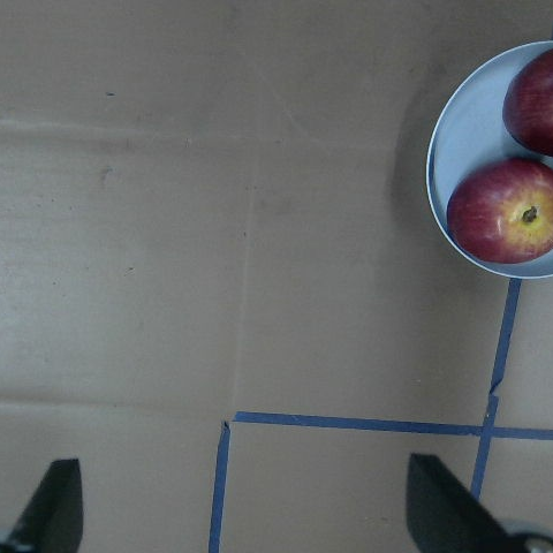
How far must the jaws travel forward to reach the level of the streaky apple at (507,210)?
Options: 12.1 centimeters | 22.9 centimeters | 43.2 centimeters
22.9 centimeters

You're trying to reach the streaky apple at (507,210). Move left or right?
Options: right | left
right

In the image seen by the wrist camera, must the arm shift upward or downward to aim at the streaky apple at (507,210)?
Options: up | down
up

